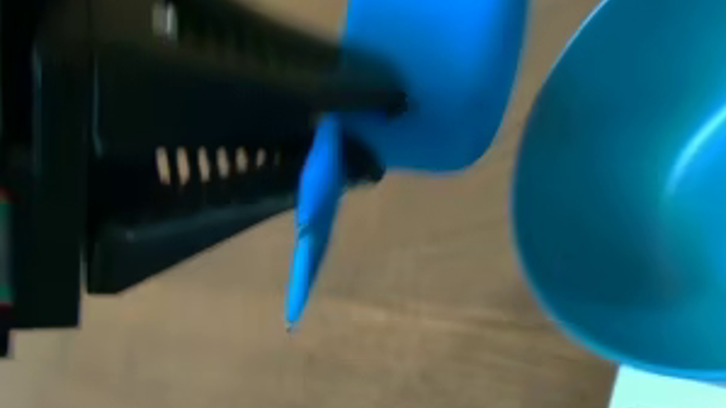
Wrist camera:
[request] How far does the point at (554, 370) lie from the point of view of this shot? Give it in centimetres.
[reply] 36.5
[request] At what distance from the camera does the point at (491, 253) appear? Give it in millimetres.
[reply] 430
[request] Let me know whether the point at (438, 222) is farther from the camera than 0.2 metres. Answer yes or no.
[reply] yes
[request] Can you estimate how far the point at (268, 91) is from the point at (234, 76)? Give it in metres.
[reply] 0.009
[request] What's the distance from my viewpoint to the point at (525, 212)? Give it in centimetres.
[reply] 28.7
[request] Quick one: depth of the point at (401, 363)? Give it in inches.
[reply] 17.5
